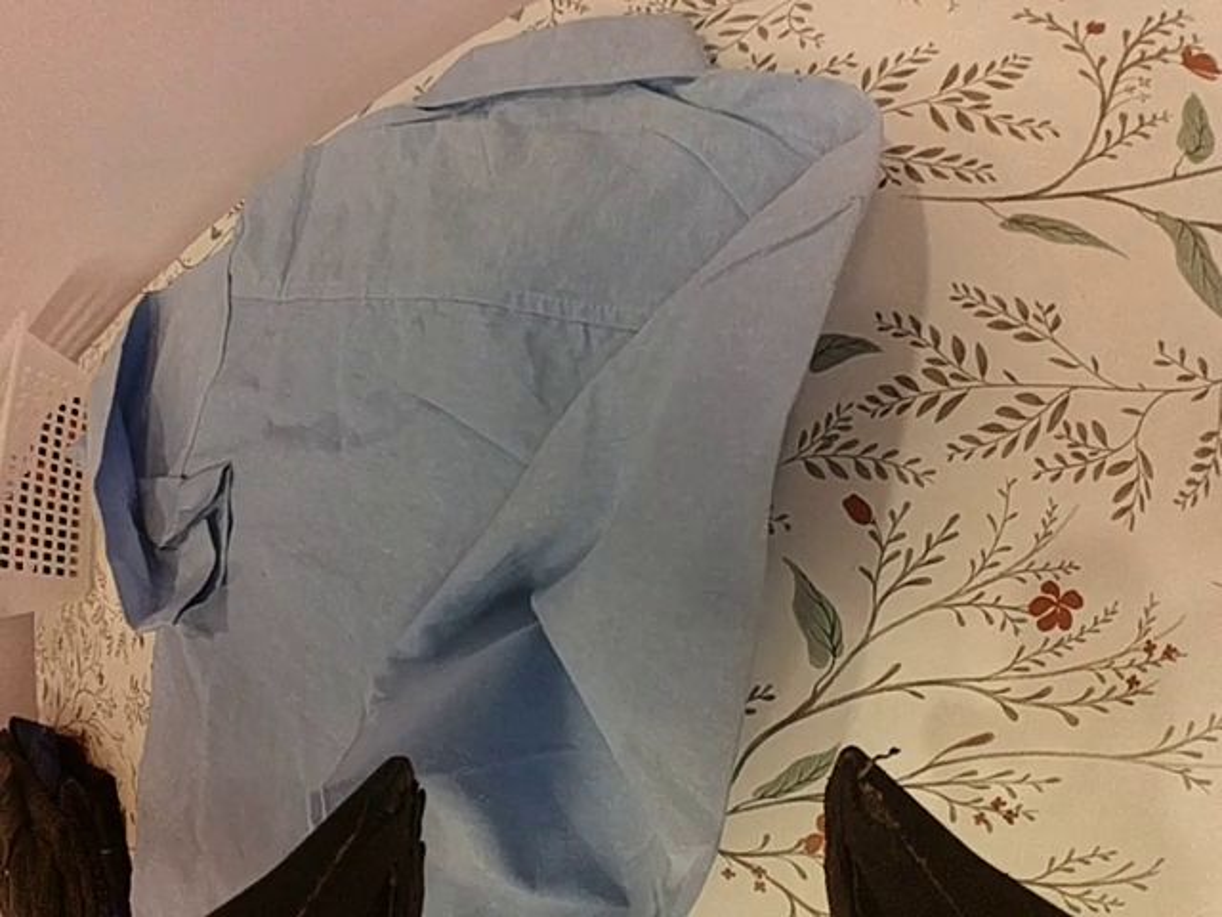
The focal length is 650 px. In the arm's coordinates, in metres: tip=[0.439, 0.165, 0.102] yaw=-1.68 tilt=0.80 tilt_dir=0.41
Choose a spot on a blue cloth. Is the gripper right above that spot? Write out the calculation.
Blue cloth: at (443, 440)
Where the gripper would land: (731, 727)
Gap right in the image ≈ -0.118 m
Gap up in the image ≈ 0.093 m
Image right, in the arm's axes = (cos(yaw), sin(yaw)) = (cos(-1.68), sin(-1.68)) = (-0.109, -0.994)
Image up, in the arm's axes = (-sin(yaw), cos(yaw)) = (0.994, -0.109)
Move = gap right × image right + gap up × image up = -0.118 × (-0.109, -0.994) + 0.093 × (0.994, -0.109) = (0.105, 0.107) m
Goal = tip + move = (0.439, 0.165) + (0.105, 0.107) = (0.544, 0.272) m
Length of the move = √(0.105² + 0.107²) = 0.150 m
Lined up (within 0.02 m)? 0.150 ≥ 0.02, so no
